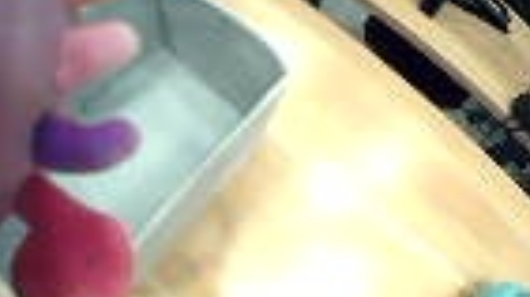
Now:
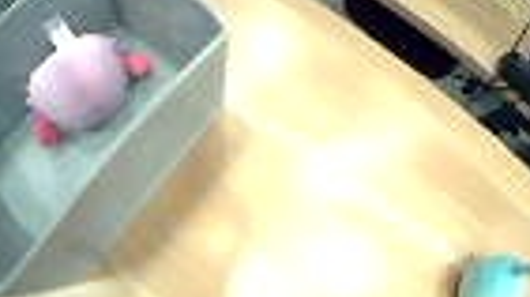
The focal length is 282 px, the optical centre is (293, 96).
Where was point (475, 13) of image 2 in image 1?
[494, 55]
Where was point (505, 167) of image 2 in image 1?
[512, 201]
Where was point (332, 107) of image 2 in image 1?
[361, 139]
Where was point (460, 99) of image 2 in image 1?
[466, 128]
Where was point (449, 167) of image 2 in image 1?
[462, 200]
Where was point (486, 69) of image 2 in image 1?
[501, 109]
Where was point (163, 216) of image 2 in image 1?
[202, 237]
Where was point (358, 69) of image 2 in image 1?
[385, 104]
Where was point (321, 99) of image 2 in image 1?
[351, 132]
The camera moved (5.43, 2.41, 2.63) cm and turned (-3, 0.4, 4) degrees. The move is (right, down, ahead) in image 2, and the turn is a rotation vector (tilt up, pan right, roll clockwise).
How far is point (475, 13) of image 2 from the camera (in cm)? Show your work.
Match in image 1: (494, 55)
Lens distortion: too large to triangulate
Estimated depth ≈ 57.2 cm
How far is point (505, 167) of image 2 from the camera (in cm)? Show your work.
Match in image 1: (512, 201)
Lens distortion: too large to triangulate
Estimated depth ≈ 47.3 cm
